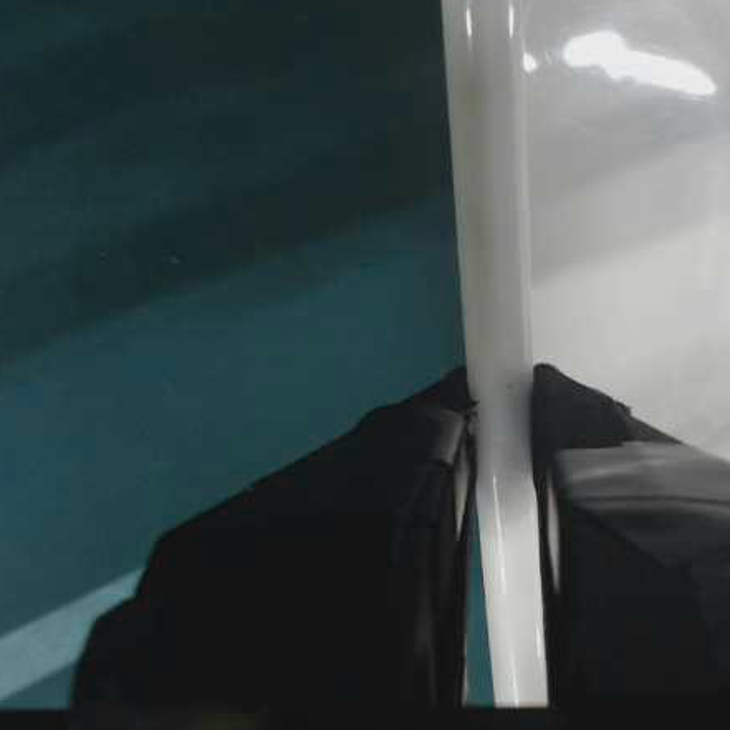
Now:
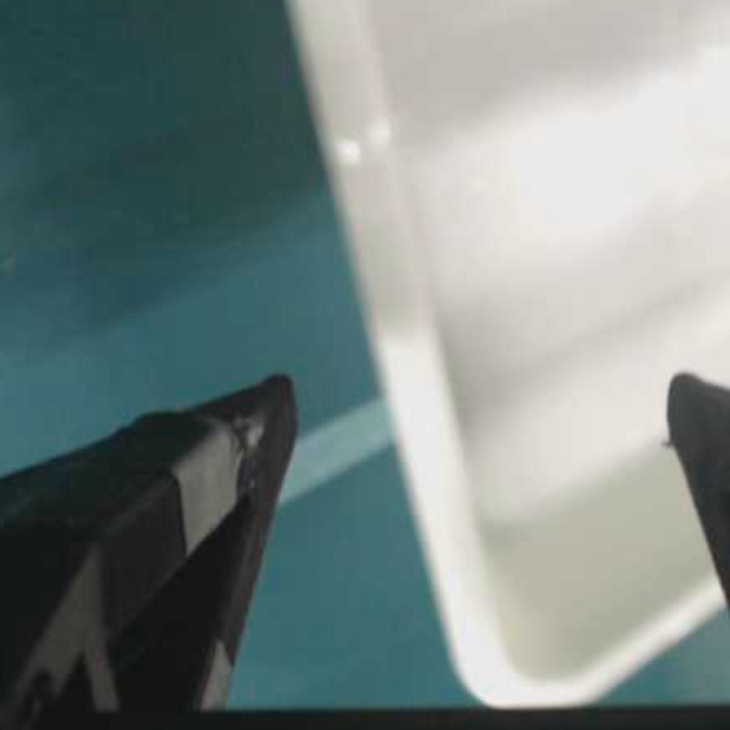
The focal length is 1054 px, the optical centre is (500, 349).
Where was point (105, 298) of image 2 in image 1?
[225, 304]
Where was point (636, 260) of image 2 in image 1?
out of view
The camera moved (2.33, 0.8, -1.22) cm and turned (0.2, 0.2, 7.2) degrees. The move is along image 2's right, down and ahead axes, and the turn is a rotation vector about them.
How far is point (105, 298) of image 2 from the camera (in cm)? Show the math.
Match in image 1: (225, 304)
Lens distortion: small
Without the rotation = (225, 304) rotated by (-0.2, -0.2, -7.2) degrees = (218, 343)
Shift in x = 218 - 105 = 113 px
Pixels from centre = 218 - 500 = -282 px
Depth = (focal length · move right - pixels from centre · move ahead) / shift = (1054 · 2.33 - (-282) · (-1.22)) / 113 = (2455.82 - 344.04) / 113 = 2111.78 / 113 = 18.7 cm
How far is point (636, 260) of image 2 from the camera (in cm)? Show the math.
Match in image 1: out of view, so can't triangulate
Estimated depth ≈ 25.3 cm
